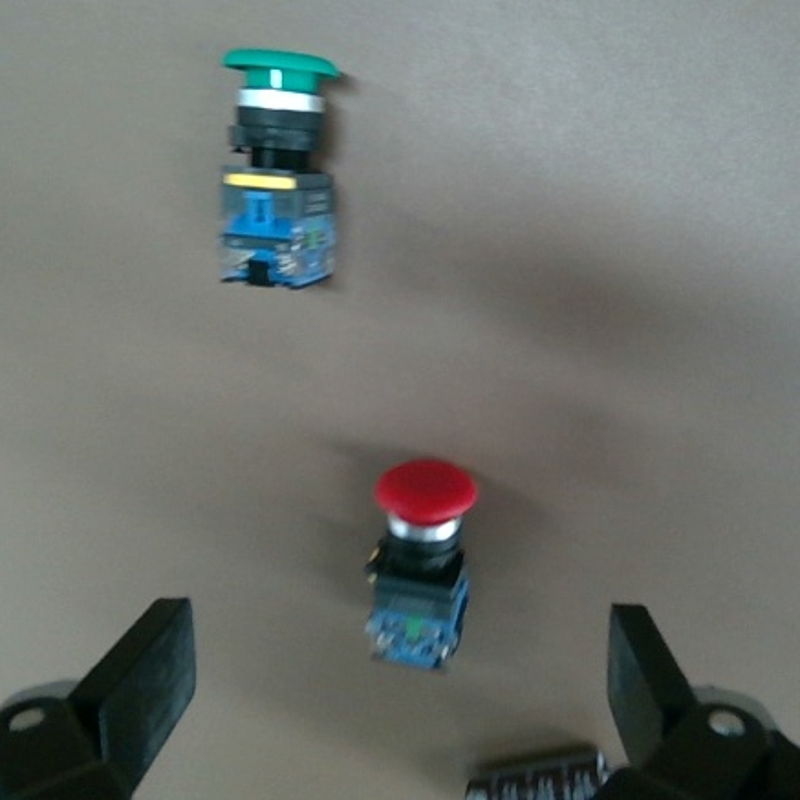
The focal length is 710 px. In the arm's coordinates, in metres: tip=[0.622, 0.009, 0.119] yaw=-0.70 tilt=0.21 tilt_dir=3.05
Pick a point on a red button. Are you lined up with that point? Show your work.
Red button: at (427, 489)
Spot straight below the gripper: (479, 440)
Offset right in the image ≈ -0.017 m
Offset up in the image ≈ -0.013 m
Image right, in the arm's axes = (cos(yaw), sin(yaw)) = (cos(-0.70), sin(-0.70)) = (0.765, -0.644)
Image up, in the arm's axes = (-sin(yaw), cos(yaw)) = (0.644, 0.765)
Move = offset right * image right + offset up * image up = -0.017 * (0.765, -0.644) + (-0.013) * (0.644, 0.765) = (-0.021, 0.001) m
Target = tip + move = (0.622, 0.009) + (-0.021, 0.001) = (0.601, 0.010) m
Length of the move = sqrt((-0.021)^2 + 0.001^2) = 0.021 m
Lined up (within 0.02 m)? 0.021 >= 0.02, so no
